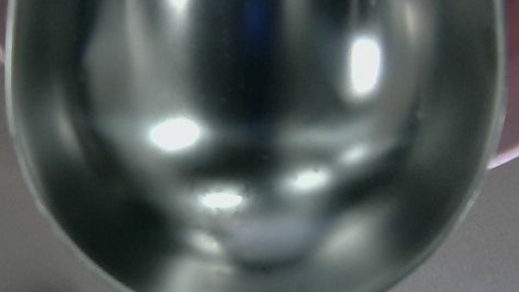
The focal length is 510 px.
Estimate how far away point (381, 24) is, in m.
0.12
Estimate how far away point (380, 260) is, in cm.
10.5
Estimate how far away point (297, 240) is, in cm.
10.7
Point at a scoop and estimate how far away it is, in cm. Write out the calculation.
Pixel: (245, 116)
Edge pixels: (20, 161), (487, 161)
Size in pixels = 487 - 20 = 467 px
Actual size ~ 9.4 cm
Distance = focal length * actual size / size in pixels = 510 * 9.4 / 467 = 10.3 cm
